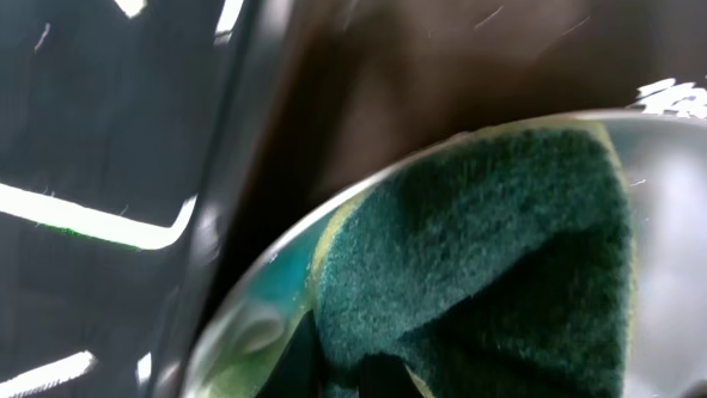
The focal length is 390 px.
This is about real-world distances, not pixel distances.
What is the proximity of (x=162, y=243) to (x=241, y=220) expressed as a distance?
2.1 cm

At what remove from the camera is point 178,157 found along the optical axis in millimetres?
88

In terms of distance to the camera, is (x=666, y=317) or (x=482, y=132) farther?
(x=666, y=317)

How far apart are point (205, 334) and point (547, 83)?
11.2 centimetres

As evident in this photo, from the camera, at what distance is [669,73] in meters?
0.10

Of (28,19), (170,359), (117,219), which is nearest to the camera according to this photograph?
(28,19)

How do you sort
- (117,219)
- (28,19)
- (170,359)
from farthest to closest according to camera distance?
(170,359), (117,219), (28,19)

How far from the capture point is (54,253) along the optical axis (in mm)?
95

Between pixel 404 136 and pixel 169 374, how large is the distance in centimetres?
10.0

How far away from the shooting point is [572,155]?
9.7cm

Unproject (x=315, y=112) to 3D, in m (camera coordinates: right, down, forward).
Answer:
(-0.009, -0.020, 0.088)

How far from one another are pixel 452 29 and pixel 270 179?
5.4 cm

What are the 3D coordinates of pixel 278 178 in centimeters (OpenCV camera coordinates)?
(-1.8, -0.5, 9.4)

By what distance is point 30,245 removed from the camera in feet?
0.31

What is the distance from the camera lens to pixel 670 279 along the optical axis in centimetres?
12.3

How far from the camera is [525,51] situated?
0.291 ft

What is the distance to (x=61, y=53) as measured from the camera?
76 mm

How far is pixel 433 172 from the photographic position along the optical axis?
3.67 inches

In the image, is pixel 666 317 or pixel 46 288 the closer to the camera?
pixel 46 288

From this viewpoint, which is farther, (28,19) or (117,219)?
(117,219)

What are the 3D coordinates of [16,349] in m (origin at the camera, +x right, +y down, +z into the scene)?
(-0.095, 0.043, 0.107)

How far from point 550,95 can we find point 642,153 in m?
0.03

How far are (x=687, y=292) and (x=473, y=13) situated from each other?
0.12m
